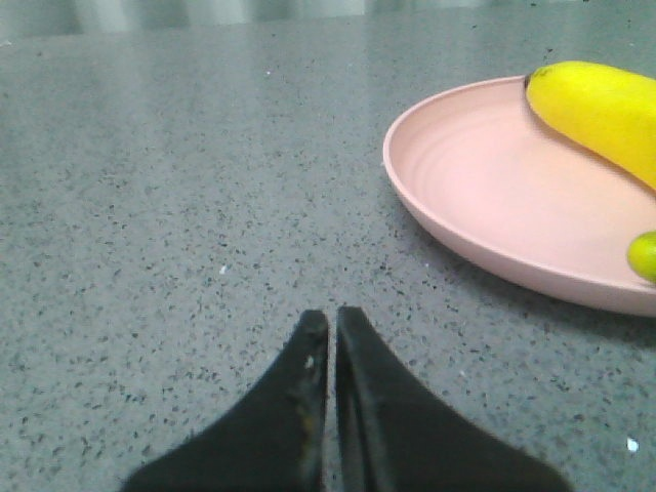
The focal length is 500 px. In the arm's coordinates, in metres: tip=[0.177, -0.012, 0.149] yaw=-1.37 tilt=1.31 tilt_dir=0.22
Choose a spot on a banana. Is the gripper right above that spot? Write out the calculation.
Banana: at (605, 108)
Spot straight below the gripper: (327, 474)
Gap right in the image: about 0.137 m
Gap up in the image: about 0.164 m
Image right, in the arm's axes = (cos(yaw), sin(yaw)) = (cos(-1.37), sin(-1.37)) = (0.199, -0.980)
Image up, in the arm's axes = (-sin(yaw), cos(yaw)) = (0.980, 0.199)
Move = gap right * image right + gap up * image up = 0.137 * (0.199, -0.980) + 0.164 * (0.980, 0.199) = (0.188, -0.102) m
Target = tip + move = (0.177, -0.012) + (0.188, -0.102) = (0.365, -0.114) m
Distance to move = sqrt(0.188^2 + (-0.102)^2) = 0.214 m
Lined up (within 0.02 m)? 0.214 >= 0.02, so no
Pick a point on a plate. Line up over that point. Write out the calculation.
Plate: at (492, 196)
Spot straight below the gripper: (327, 474)
Gap right in the image: about 0.083 m
Gap up in the image: about 0.140 m
Image right, in the arm's axes = (cos(yaw), sin(yaw)) = (cos(-1.37), sin(-1.37)) = (0.199, -0.980)
Image up, in the arm's axes = (-sin(yaw), cos(yaw)) = (0.980, 0.199)
Move = gap right * image right + gap up * image up = 0.083 * (0.199, -0.980) + 0.140 * (0.980, 0.199) = (0.154, -0.053) m
Target = tip + move = (0.177, -0.012) + (0.154, -0.053) = (0.331, -0.065) m
Distance to move = sqrt(0.154^2 + (-0.053)^2) = 0.163 m
Lined up before the move (within 0.02 m)? 0.163 >= 0.02, so no
